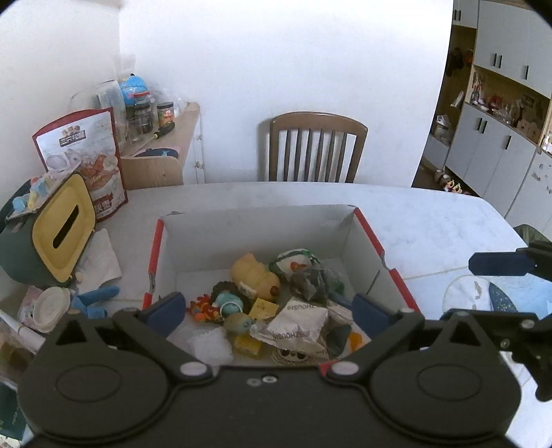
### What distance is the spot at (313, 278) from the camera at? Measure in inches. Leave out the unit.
11.7

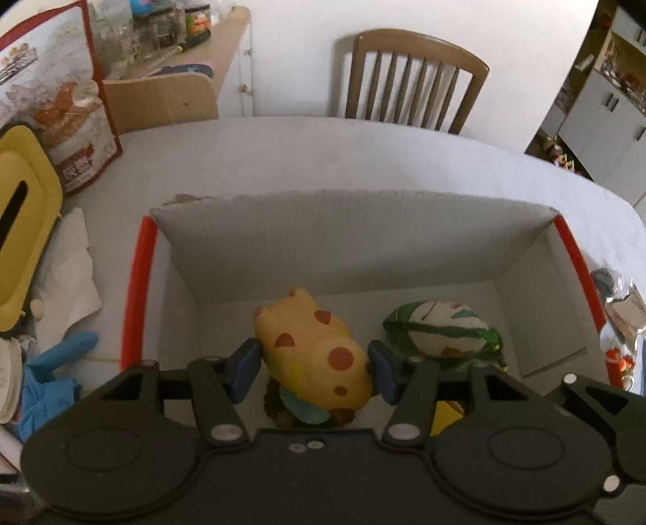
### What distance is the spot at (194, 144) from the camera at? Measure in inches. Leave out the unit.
12.7

